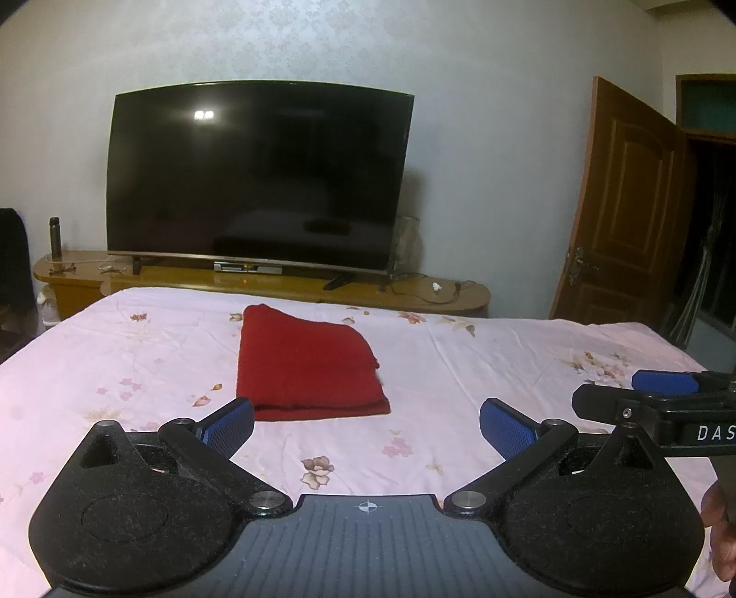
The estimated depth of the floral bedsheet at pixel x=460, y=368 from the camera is 26 inches.
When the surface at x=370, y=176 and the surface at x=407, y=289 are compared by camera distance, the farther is the surface at x=407, y=289.
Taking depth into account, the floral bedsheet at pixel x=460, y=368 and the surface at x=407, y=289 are 29 inches apart.
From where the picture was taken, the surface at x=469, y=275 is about 64 inches away.
